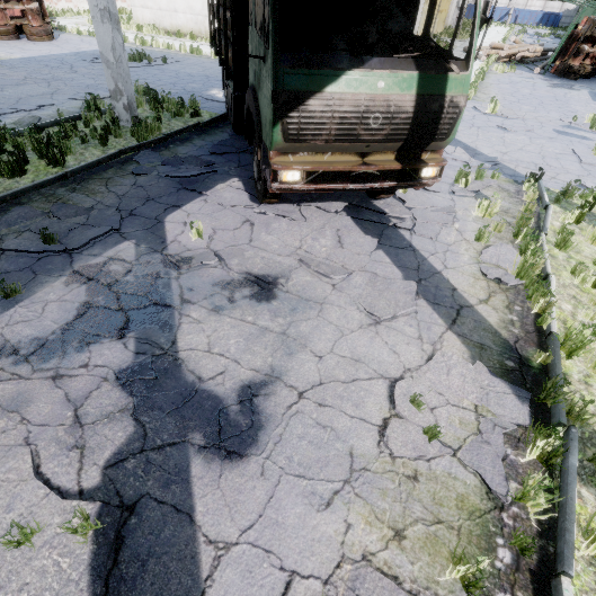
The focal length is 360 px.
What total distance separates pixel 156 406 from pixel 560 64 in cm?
2975

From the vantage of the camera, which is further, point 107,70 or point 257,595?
point 107,70

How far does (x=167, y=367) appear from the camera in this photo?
13.1ft

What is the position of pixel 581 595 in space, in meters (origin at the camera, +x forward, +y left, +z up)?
(2.70, -2.16, -2.27)

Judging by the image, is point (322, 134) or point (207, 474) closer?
point (207, 474)

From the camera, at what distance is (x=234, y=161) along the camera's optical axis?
8.84m

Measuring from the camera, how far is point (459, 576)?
8.86 ft

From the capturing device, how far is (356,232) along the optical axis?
6.60 meters

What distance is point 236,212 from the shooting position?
272 inches

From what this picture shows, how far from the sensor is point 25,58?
16.2 m

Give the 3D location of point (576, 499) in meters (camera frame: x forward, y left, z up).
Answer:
(3.14, -2.43, -1.77)

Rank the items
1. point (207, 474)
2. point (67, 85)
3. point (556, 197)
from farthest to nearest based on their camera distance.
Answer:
1. point (67, 85)
2. point (556, 197)
3. point (207, 474)

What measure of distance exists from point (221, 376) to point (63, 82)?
15.0m

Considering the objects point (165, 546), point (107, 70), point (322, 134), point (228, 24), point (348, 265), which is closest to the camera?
point (165, 546)

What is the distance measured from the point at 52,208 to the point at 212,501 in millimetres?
5908

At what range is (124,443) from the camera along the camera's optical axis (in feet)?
10.8

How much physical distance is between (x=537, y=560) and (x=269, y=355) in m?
3.03

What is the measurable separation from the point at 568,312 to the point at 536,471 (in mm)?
3179

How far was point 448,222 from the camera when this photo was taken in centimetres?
719

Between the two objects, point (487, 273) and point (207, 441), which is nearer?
point (207, 441)

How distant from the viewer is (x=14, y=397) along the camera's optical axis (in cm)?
355

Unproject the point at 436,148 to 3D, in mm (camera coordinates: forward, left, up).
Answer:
(5950, -2208, 2384)

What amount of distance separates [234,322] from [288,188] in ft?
7.86
